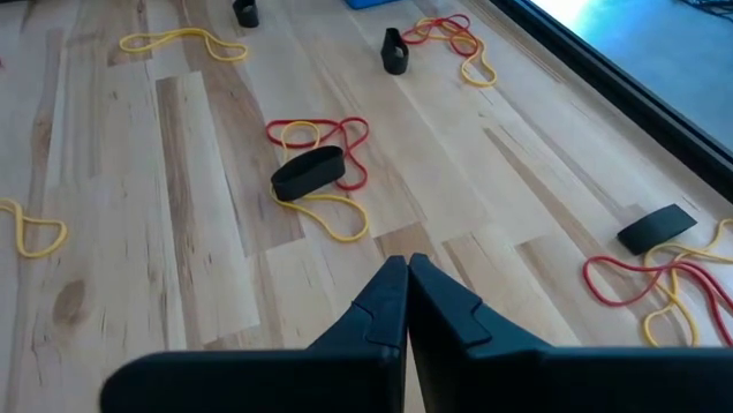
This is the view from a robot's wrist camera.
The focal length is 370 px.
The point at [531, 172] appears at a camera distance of 305 mm.
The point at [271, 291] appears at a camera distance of 245 mm.
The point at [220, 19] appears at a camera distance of 442 mm.
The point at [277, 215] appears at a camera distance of 280 mm.
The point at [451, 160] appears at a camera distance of 312 mm.
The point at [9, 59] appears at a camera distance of 390 mm.
